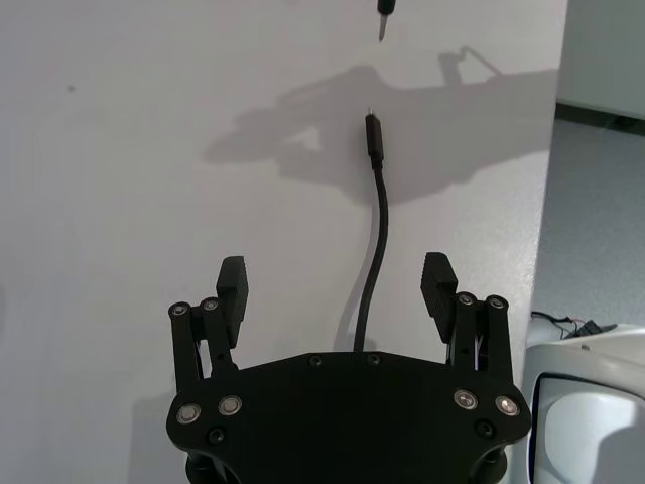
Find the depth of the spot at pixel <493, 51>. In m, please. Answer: approx. 0.276 metres
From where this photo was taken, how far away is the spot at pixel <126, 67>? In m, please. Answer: approx. 0.292 metres
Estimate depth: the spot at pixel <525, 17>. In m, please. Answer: approx. 0.287 metres
